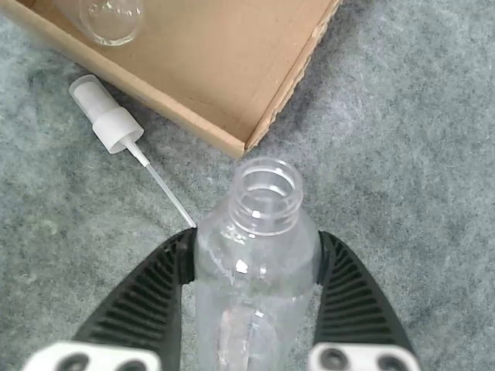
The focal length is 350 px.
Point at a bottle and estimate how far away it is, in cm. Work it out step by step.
Pixel: (258, 250)
Edge pixels: (195, 264), (319, 264)
Apparent size = 319 - 195 = 124 px
Physical size: about 4.4 cm
Distance from the camera = focal length * physical size / apparent size = 350 * 4.4 / 124 = 12.4 cm
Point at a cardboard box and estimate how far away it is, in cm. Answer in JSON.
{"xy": [217, 66], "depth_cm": 21.4}
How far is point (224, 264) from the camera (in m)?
0.12
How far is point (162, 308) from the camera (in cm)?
9.5
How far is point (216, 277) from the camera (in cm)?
12.2
